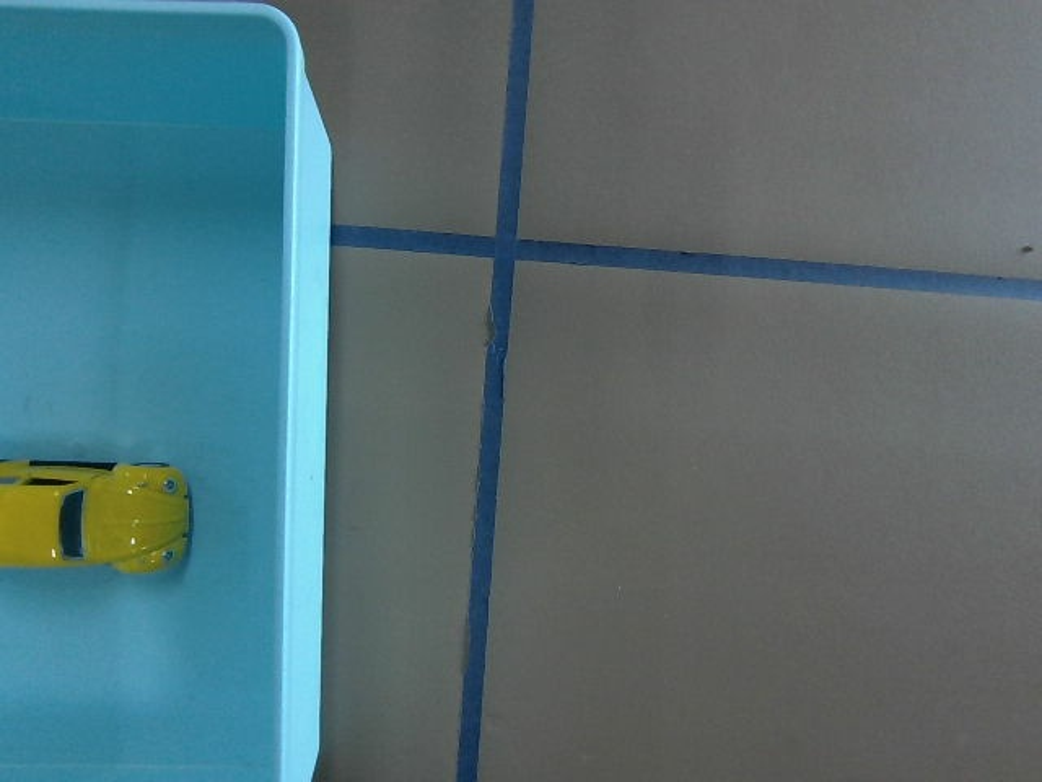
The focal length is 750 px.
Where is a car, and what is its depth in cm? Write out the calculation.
Pixel: (70, 514)
Edges: (94, 563), (96, 462)
Size in the image = √((96 - 94)² + (563 - 462)²) = 101 px
Real size ≈ 4.7 cm
Depth = focal length · real size / size in the image = 750 · 4.7 / 101 = 34.9 cm
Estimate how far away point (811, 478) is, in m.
0.371
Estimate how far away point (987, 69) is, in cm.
37.2
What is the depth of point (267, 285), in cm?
35.5
